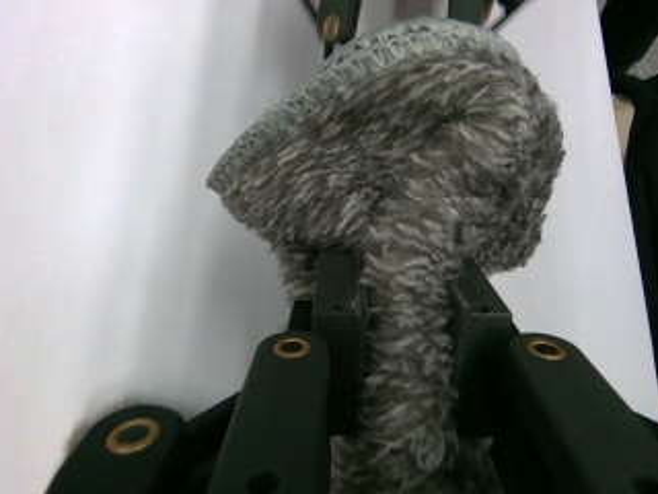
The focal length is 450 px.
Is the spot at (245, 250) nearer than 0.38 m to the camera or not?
Yep.

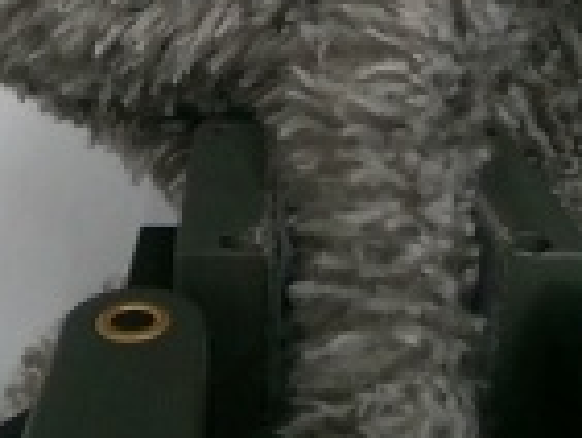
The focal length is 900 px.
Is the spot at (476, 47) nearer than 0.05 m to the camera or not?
Nope.

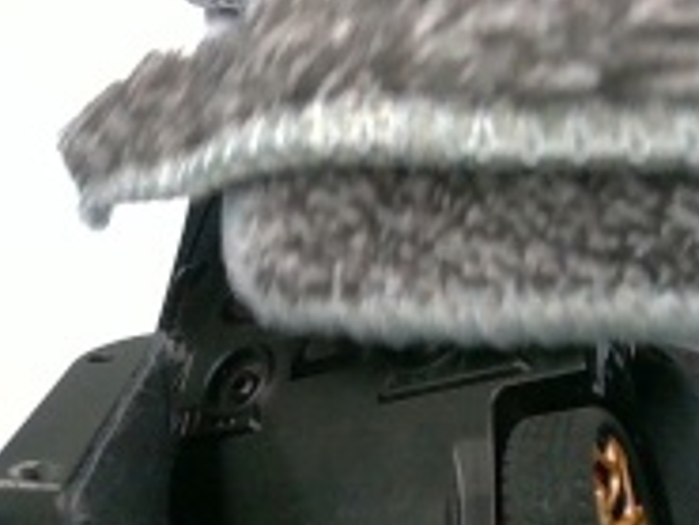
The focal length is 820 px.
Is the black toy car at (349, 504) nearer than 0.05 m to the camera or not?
Nope.

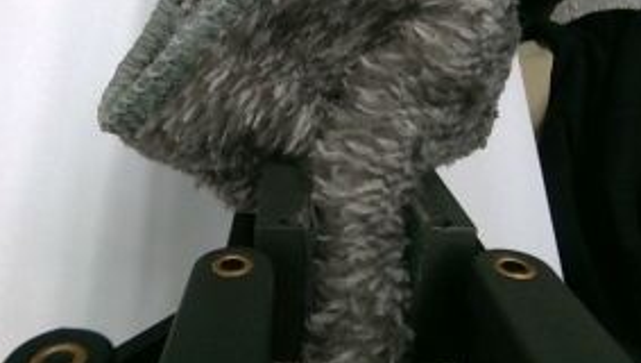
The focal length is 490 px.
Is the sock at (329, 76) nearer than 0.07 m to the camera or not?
Nope.

